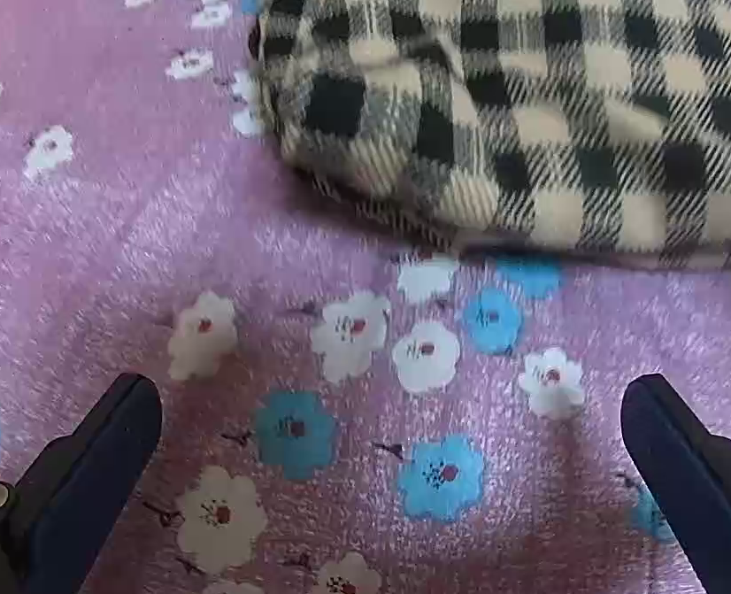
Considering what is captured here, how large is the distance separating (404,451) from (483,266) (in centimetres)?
6.0

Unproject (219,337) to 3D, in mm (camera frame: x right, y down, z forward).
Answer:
(-41, 12, 149)

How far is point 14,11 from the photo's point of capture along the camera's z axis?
0.801ft

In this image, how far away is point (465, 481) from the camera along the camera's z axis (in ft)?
0.42

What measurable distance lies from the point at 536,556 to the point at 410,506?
3.4 centimetres

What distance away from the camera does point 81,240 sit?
0.16 m

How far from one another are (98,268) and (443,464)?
0.12m

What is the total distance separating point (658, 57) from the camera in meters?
0.14

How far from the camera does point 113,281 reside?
0.514 ft

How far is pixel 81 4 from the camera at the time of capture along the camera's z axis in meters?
0.24

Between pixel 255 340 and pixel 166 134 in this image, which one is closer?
pixel 255 340

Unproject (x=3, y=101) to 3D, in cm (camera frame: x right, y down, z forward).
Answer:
(-17.2, -8.4, 20.2)

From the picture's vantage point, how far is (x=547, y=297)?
6.02 inches

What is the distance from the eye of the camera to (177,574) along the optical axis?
117 mm

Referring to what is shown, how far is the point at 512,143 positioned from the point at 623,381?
74 millimetres

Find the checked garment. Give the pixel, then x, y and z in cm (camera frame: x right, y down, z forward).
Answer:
(539,44), at (5.4, -7.7, 14.9)

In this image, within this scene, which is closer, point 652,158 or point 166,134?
point 652,158

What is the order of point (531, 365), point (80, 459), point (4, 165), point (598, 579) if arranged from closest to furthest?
point (80, 459) < point (598, 579) < point (531, 365) < point (4, 165)

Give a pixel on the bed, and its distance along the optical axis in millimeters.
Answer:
(62, 249), 162 millimeters
